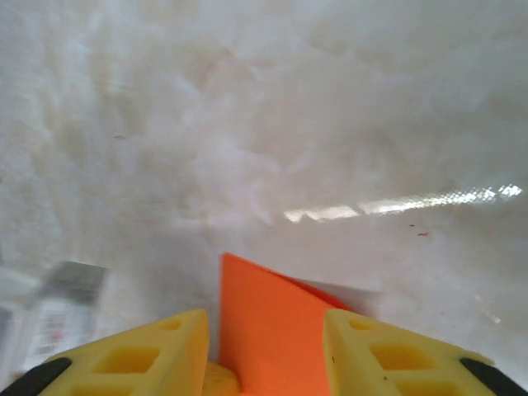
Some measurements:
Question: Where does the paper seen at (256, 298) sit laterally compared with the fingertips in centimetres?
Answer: 0.4 cm left

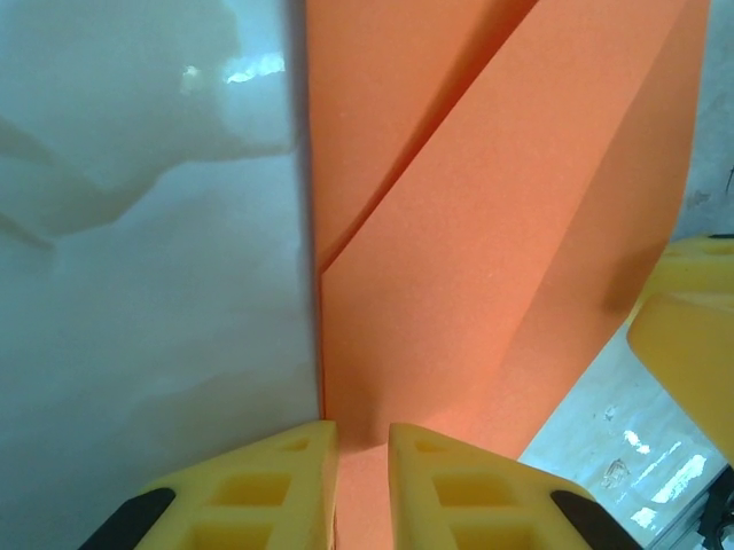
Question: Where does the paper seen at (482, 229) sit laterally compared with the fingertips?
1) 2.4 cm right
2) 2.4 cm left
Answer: 1

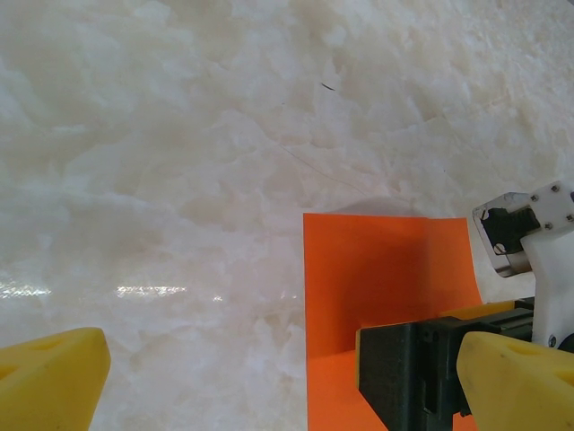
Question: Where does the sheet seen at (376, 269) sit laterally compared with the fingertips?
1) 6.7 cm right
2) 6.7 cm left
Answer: 1

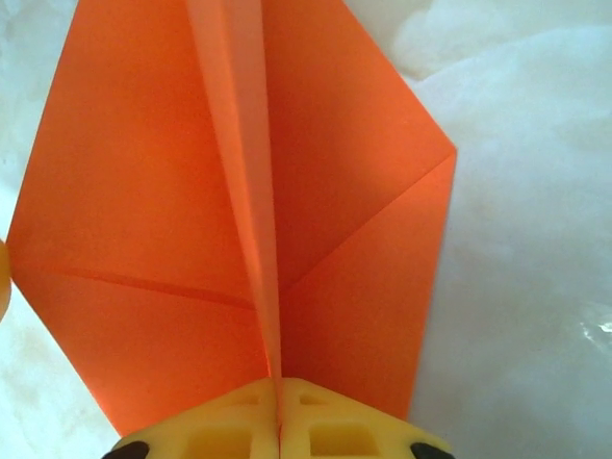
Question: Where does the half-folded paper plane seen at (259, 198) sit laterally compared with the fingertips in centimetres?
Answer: 0.5 cm left

